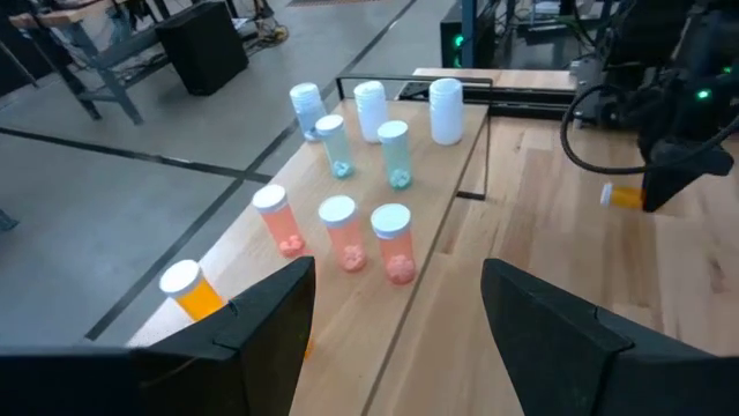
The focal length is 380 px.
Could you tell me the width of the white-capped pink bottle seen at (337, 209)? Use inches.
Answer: The white-capped pink bottle seen at (337, 209) measures 0.9 inches across.
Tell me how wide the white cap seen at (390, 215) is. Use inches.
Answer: The white cap seen at (390, 215) is approximately 1.0 inches in width.
